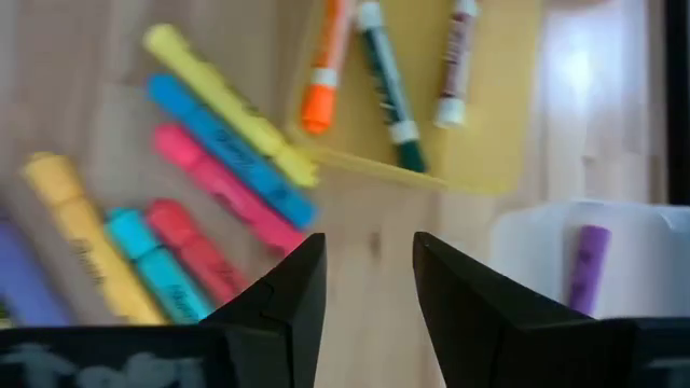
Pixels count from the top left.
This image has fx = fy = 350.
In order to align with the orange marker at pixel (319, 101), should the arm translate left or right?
left
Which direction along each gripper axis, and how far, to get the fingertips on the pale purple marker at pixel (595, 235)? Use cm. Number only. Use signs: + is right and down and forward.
[19.1, 7.4, 15.3]
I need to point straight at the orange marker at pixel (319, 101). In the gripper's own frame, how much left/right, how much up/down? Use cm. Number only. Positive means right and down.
[-2.5, -3.3]
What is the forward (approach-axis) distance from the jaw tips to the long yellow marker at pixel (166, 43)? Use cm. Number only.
11.4
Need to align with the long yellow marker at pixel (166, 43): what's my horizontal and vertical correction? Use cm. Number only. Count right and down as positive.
[-10.8, -6.5]
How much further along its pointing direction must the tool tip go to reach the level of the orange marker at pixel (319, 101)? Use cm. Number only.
12.3
